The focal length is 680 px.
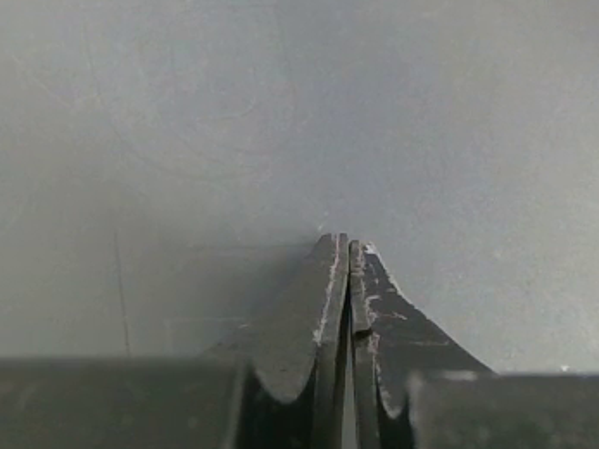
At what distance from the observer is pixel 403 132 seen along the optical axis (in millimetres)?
162

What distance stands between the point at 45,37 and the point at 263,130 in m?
0.062

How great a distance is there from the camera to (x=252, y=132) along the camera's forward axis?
0.542 feet

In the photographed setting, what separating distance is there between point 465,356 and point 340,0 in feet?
0.372

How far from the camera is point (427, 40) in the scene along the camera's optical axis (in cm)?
16.7

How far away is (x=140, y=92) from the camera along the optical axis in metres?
0.169

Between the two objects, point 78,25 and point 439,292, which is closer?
point 439,292

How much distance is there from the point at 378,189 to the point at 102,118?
70 mm

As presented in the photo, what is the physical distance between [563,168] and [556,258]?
0.072 feet

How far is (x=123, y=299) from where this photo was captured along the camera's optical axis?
0.159m

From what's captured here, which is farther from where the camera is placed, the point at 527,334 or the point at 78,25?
the point at 78,25

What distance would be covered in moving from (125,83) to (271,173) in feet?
0.145

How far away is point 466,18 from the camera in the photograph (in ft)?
0.548

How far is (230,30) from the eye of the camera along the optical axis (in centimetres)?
17.1

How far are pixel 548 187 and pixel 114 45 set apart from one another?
0.373 feet

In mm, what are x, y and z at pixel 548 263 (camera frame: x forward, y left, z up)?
(153, -58, -9)

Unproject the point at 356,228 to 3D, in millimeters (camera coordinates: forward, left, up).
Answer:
(158, -14, -1)

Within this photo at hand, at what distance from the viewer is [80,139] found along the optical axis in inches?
6.60

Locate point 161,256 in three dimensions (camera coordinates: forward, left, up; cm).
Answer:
(16.0, 3.2, -0.7)

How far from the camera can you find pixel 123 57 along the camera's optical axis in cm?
17.2
